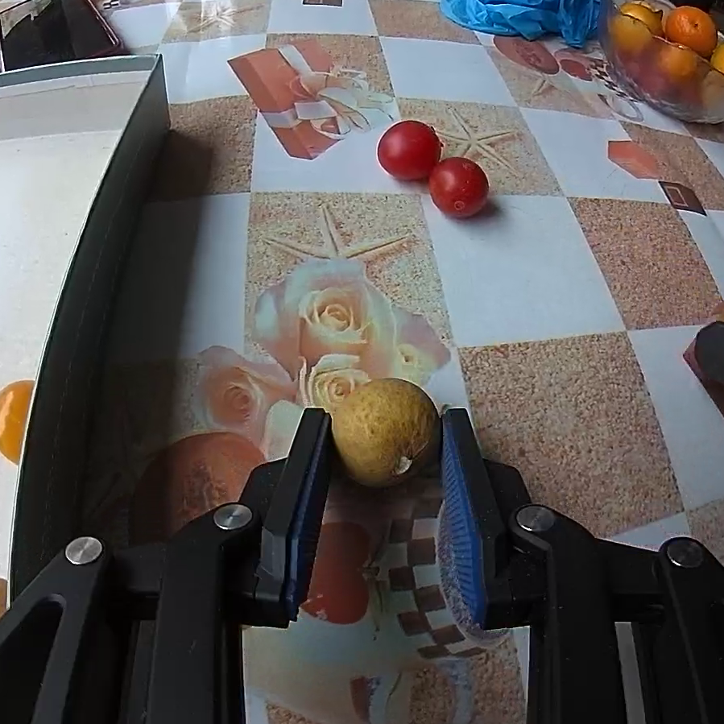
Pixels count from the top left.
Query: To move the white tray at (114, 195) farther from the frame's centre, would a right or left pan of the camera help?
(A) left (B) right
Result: (B) right
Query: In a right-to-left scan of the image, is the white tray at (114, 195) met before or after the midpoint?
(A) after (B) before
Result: (A) after
